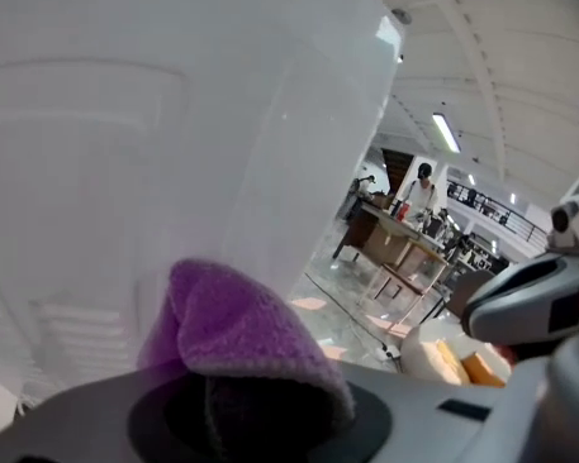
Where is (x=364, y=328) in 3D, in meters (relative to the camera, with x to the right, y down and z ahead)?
(0.552, 0.671, 1.233)

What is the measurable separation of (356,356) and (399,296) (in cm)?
142.8

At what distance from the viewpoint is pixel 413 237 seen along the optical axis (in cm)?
156.7

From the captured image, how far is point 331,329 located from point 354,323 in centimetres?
24.8

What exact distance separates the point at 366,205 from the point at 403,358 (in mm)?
1518

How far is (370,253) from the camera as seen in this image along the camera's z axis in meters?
2.249

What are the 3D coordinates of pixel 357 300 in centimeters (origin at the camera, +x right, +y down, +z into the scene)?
(60.5, 58.2, 156.6)

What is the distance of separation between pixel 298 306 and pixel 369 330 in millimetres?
566

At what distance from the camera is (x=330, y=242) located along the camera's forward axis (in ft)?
9.410

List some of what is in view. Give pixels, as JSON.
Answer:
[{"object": "cloth", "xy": [237, 332]}]

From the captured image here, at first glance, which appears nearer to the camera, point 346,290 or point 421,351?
point 421,351

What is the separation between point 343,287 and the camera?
5.507 feet

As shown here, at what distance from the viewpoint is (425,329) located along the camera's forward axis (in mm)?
1142

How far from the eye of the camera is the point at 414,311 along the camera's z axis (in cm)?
189.0

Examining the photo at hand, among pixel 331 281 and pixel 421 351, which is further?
pixel 331 281

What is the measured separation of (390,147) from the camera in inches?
204.80

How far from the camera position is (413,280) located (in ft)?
4.481
